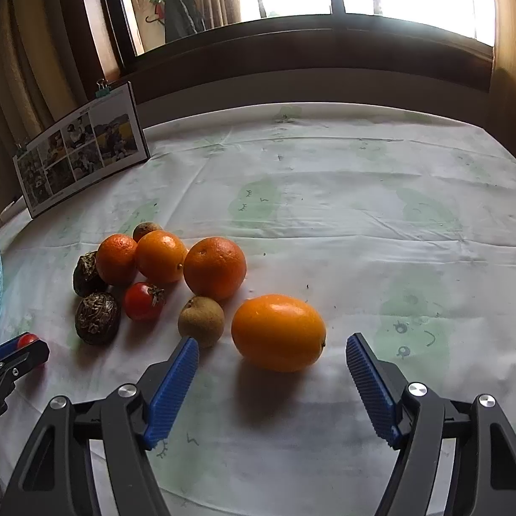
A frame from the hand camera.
Suppose something hits the oval orange fruit at (278, 331) on the side opposite the cherry tomato at (144, 299). Does the oval orange fruit at (278, 331) move left or right in the image? -> left
If the arm adds an item to the left end of the row formed by the oval orange fruit at (278, 331) and the cherry tomato at (144, 299), which one does it go next to, the cherry tomato at (144, 299) or the oval orange fruit at (278, 331)? -> the cherry tomato
